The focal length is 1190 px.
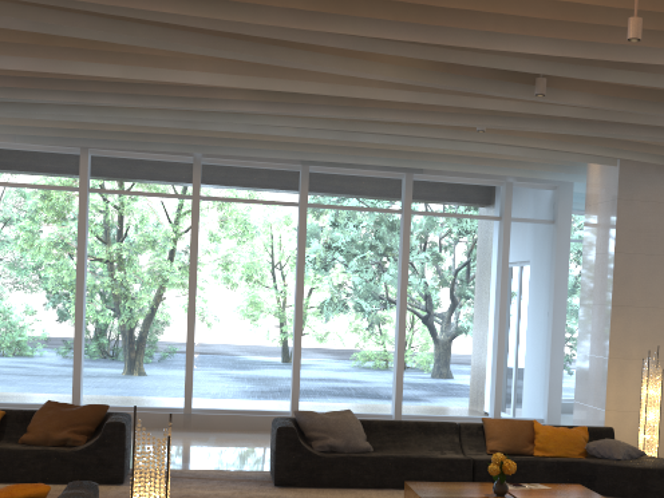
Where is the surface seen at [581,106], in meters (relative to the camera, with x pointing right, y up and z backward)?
(2.09, 1.20, -9.93)

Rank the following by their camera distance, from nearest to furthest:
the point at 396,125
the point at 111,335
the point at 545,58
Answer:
the point at 545,58, the point at 396,125, the point at 111,335

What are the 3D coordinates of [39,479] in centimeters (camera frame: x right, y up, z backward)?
(-257, -205, -1075)

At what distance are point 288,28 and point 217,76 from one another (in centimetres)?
210

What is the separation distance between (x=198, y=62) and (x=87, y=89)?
185 centimetres

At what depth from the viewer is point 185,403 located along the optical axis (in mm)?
15626

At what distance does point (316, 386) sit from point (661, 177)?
5.37 m

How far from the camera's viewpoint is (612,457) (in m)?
11.4

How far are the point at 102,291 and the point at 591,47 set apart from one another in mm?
9247

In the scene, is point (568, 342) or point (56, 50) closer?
point (56, 50)

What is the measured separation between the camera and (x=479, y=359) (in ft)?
53.3

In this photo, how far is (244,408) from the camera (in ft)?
52.2

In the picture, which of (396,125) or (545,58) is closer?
(545,58)

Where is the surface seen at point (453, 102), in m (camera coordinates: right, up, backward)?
(1.05, 1.26, -10.39)

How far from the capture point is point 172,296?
15.9m

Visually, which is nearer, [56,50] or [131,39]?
[131,39]

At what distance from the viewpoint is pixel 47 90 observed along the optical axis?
11756 mm

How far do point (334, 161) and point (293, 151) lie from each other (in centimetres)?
51

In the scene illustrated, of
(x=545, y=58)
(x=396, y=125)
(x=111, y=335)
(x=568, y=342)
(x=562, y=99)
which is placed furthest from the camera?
(x=568, y=342)

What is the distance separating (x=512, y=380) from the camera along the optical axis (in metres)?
16.3

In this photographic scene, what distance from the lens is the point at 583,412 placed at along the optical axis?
47.6ft

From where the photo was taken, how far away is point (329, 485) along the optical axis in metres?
11.0

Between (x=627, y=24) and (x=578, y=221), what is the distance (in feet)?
42.3
